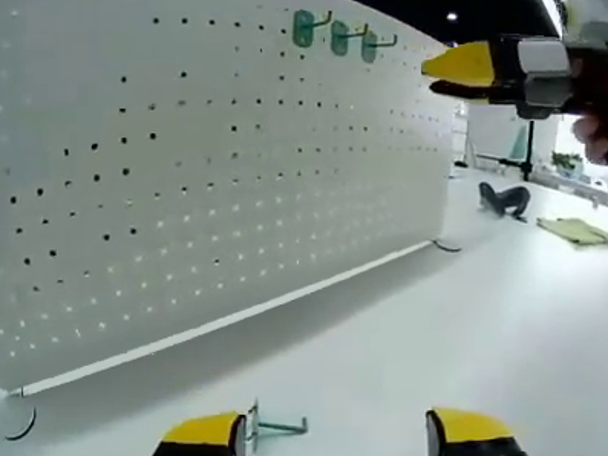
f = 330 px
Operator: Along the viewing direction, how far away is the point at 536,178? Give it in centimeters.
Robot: That's 259.0 cm.
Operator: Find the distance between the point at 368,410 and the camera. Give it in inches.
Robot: About 8.9 in.
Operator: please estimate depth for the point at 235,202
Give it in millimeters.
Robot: It's about 314 mm away.
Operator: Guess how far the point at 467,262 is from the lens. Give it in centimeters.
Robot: 50.5 cm, roughly.
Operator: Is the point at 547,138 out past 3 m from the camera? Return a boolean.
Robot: True
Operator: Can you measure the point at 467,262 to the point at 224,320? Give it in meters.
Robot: Around 0.408 m, point to point.
